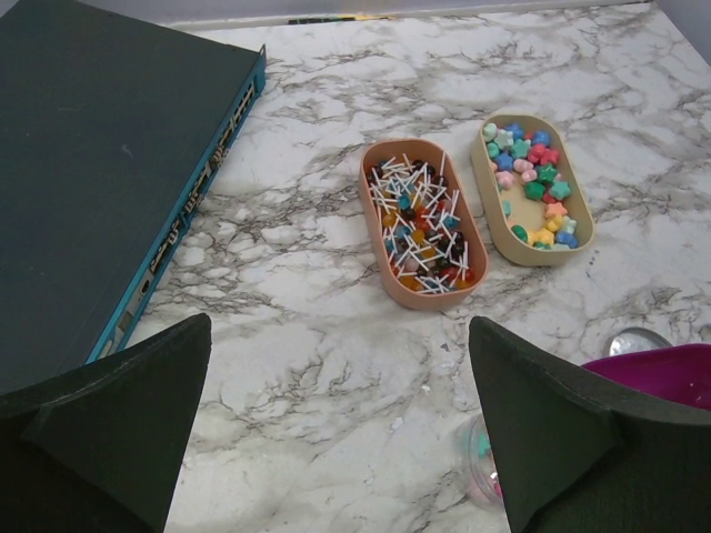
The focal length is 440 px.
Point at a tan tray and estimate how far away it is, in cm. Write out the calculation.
Pixel: (527, 211)
Opposite edges: (482, 203), (575, 176)
Span in the image = sqrt((575 - 482)**2 + (203 - 176)**2) = 97 px
True span ~ 11.2 cm
Distance from the camera = focal length * true span / span in the image = 440 * 11.2 / 97 = 50.8 cm
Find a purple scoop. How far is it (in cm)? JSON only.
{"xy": [674, 374], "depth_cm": 28.8}
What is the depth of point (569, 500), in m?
0.080
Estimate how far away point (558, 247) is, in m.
0.476
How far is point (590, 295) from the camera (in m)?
0.473
